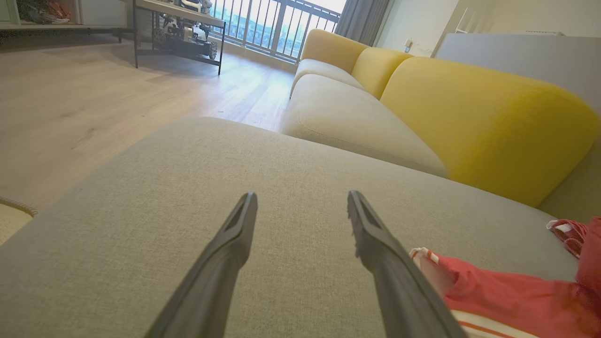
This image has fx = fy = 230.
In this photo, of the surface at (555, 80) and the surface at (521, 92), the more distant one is the surface at (555, 80).
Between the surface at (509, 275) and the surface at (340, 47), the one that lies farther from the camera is the surface at (340, 47).
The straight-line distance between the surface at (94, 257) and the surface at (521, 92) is 1008 mm.
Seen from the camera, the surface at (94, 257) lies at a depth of 182 mm.
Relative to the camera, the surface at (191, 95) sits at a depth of 1567 mm.
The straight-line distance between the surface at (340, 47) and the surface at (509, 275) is 2857 mm.
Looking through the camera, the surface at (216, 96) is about 1686 mm away.
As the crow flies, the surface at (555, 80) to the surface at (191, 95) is 1885 mm.
